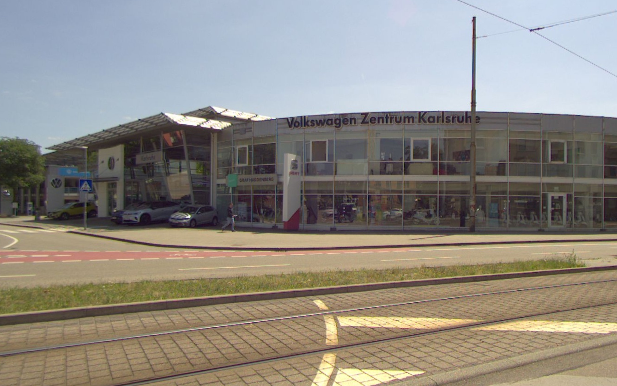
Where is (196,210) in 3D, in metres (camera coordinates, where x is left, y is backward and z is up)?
(7.84, -32.14, -1.20)

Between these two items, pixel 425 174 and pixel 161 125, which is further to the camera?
pixel 161 125

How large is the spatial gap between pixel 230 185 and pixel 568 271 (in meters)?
27.0

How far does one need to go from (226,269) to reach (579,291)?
7194mm

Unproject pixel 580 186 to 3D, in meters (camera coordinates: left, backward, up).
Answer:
(-18.30, -29.78, 0.45)

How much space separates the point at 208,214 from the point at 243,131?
6.29m

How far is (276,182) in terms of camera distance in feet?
108

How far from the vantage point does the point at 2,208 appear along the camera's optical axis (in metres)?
71.3

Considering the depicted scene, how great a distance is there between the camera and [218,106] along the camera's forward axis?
43359 millimetres

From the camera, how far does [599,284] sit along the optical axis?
26.4 ft

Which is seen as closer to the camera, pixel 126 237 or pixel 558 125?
pixel 126 237

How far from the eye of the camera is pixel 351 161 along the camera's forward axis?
29280 mm

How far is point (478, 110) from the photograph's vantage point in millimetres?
28008

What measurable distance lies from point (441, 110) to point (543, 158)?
988 cm

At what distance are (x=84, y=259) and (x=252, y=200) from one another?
24.9 metres

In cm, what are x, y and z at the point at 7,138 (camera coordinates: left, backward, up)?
(4205, -6572, 728)

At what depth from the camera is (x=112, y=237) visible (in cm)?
2222

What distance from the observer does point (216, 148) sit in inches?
1417

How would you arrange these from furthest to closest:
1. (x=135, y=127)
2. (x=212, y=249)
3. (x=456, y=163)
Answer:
1. (x=135, y=127)
2. (x=456, y=163)
3. (x=212, y=249)

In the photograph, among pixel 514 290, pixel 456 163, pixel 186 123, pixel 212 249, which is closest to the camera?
pixel 514 290

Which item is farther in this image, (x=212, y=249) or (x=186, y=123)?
(x=186, y=123)

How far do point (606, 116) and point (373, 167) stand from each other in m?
15.5

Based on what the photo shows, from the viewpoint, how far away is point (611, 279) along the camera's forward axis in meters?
8.67
